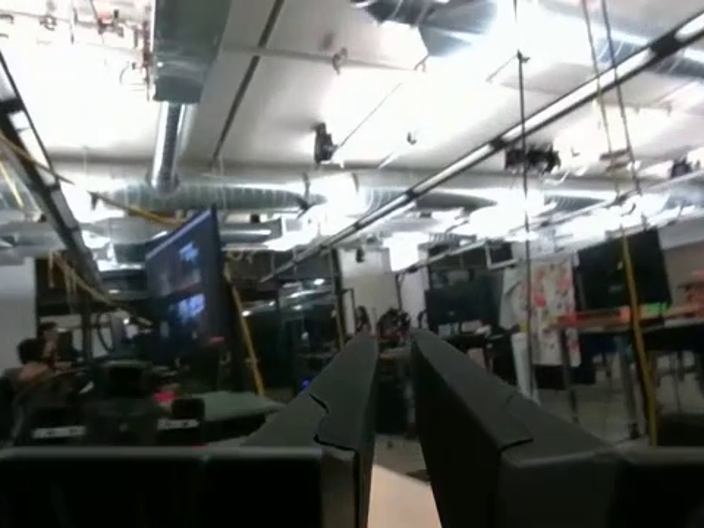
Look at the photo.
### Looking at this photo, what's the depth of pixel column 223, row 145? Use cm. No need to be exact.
around 422 cm

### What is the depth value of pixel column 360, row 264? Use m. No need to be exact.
around 5.54 m

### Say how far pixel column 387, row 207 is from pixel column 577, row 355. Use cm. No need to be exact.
around 237 cm

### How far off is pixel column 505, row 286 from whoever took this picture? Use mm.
around 5560 mm

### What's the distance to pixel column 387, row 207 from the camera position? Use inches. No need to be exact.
around 204 in

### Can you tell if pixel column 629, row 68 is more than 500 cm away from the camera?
no

